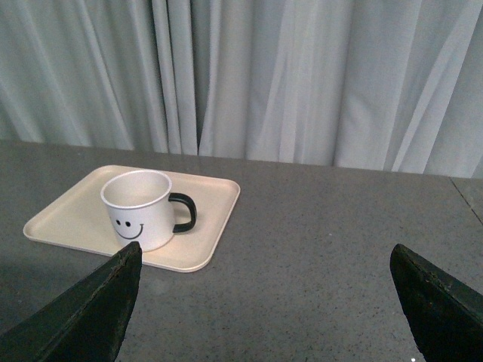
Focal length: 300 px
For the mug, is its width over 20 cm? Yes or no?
no

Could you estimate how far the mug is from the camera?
47.2 cm

